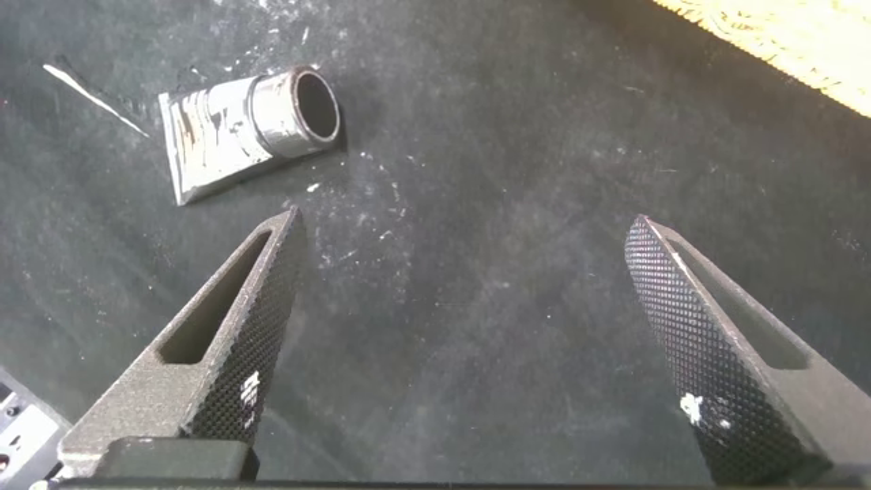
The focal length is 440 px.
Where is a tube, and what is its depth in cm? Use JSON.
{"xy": [252, 123], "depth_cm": 24.3}
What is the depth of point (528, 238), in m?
0.257
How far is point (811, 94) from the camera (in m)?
0.223
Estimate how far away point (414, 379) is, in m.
0.276
